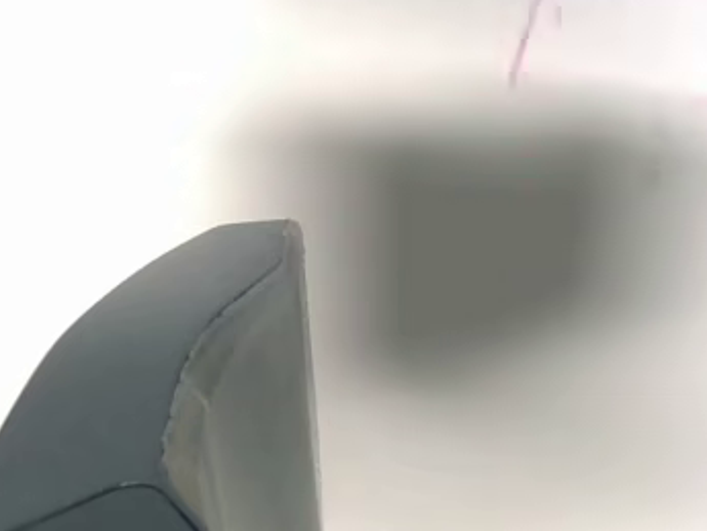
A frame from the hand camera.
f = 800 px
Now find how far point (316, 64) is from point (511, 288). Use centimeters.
Just about 9.5 cm.
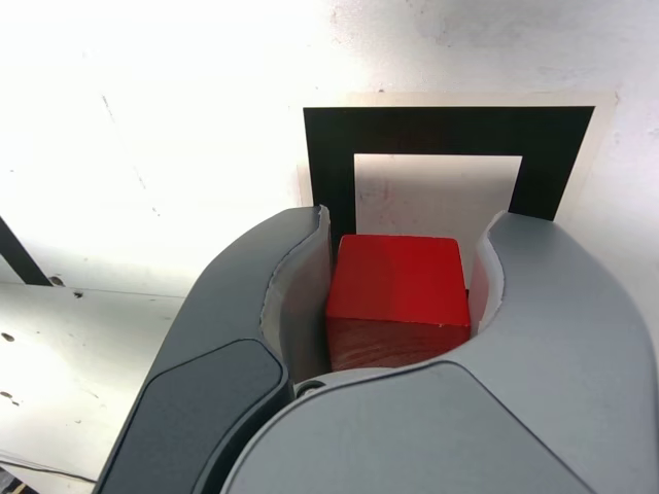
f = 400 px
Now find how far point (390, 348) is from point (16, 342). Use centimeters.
Just about 31.3 cm.
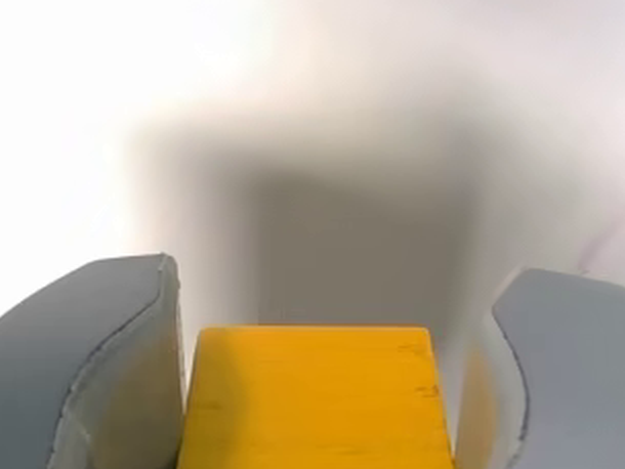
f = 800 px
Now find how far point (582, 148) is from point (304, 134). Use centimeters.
Just about 6.4 cm.
